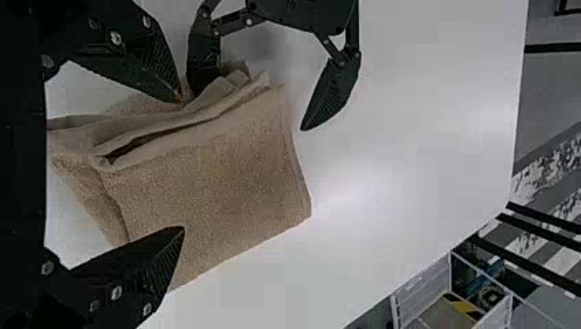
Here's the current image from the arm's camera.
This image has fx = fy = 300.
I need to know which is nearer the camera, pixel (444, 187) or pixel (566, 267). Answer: pixel (444, 187)
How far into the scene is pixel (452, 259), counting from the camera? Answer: ~2.170 m
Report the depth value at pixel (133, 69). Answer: ~0.144 m
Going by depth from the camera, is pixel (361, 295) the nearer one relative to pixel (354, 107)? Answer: no
